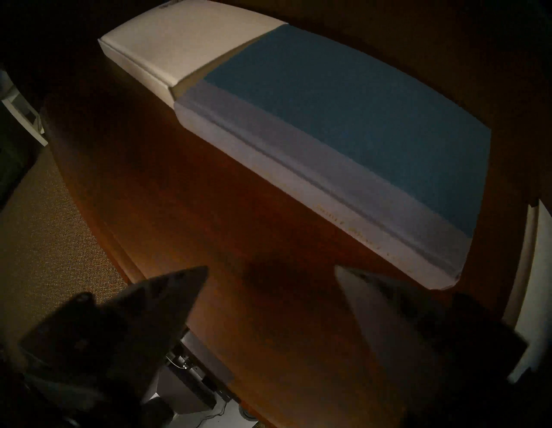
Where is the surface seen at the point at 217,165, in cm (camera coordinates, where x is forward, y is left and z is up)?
(17.3, 4.6, 3.9)

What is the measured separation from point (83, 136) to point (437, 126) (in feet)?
1.119

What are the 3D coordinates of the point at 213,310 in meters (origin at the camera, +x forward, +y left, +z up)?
(0.134, 0.039, -0.065)

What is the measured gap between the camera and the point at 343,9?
0.166 meters

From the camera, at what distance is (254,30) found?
19.8cm

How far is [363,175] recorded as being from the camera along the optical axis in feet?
0.432

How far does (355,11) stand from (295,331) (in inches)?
10.83

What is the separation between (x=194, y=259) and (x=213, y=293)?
2.7cm

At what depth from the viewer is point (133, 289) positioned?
2.95 inches

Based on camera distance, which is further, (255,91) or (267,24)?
(267,24)

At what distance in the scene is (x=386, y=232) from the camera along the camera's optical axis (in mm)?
120

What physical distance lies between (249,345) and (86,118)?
0.946 feet

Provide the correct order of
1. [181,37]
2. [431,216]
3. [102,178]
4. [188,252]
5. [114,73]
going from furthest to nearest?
1. [114,73]
2. [181,37]
3. [102,178]
4. [188,252]
5. [431,216]

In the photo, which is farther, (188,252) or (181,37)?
(181,37)

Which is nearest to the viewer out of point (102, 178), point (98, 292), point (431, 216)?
point (431, 216)

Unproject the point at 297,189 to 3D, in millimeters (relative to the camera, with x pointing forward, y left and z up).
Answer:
(148, -18, 16)

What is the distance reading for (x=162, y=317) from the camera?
7.4 centimetres

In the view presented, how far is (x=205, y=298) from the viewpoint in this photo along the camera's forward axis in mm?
137

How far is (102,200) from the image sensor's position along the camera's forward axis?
16.5 cm

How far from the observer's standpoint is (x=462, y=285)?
0.134 m

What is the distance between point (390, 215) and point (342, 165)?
43 millimetres

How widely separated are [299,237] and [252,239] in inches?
1.33

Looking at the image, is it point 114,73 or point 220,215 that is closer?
point 220,215
